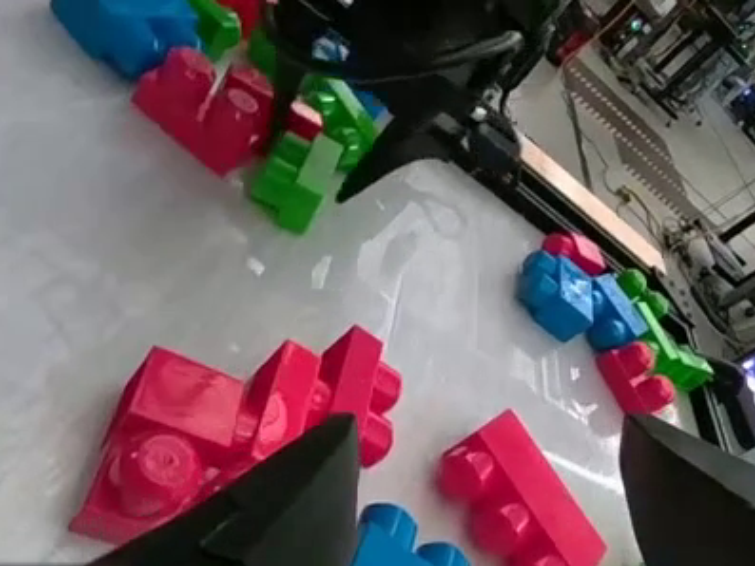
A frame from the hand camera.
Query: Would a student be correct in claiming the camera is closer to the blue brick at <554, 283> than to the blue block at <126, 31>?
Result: No.
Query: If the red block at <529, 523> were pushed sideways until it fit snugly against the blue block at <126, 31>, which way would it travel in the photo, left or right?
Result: Left.
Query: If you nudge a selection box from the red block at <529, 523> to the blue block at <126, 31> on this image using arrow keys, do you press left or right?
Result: Left.
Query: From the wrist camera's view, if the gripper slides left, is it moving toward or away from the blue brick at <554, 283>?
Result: Away from.
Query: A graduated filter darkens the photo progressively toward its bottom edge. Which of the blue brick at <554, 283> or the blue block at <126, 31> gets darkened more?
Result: The blue brick.
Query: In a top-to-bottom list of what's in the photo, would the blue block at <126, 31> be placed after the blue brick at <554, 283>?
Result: No.
